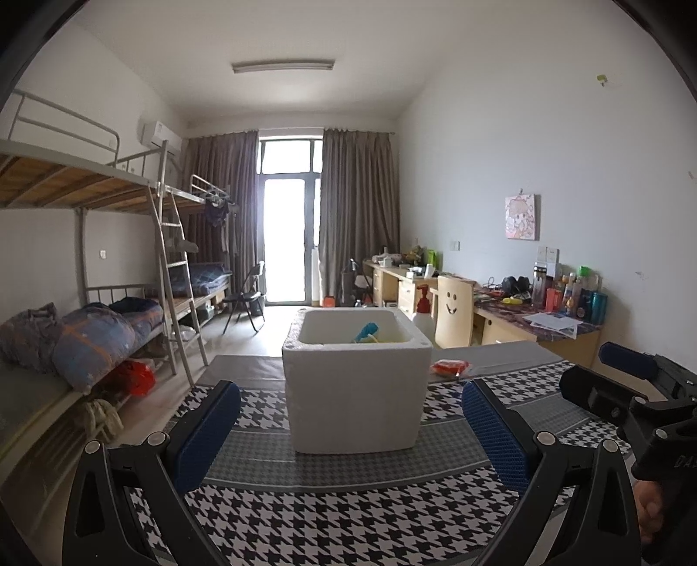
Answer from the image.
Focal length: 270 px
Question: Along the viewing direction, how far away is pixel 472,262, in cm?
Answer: 205.0 centimeters.

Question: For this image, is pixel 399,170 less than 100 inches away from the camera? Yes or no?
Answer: No.

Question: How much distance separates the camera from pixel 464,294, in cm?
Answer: 120.6 centimeters.

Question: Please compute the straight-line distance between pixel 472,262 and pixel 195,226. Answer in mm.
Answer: 3634 millimeters.

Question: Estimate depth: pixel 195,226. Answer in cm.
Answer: 336.1 centimeters.

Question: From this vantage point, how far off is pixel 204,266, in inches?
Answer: 132.3 inches.

